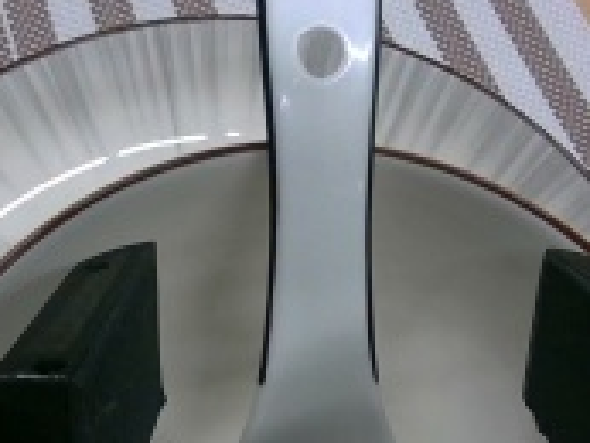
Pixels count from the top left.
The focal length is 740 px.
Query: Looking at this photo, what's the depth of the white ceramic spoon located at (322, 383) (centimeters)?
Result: It's about 9.9 centimeters away.
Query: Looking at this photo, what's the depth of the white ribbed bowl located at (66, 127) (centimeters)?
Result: It's about 16.9 centimeters away.
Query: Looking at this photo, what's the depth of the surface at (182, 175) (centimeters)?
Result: It's about 9.4 centimeters away.
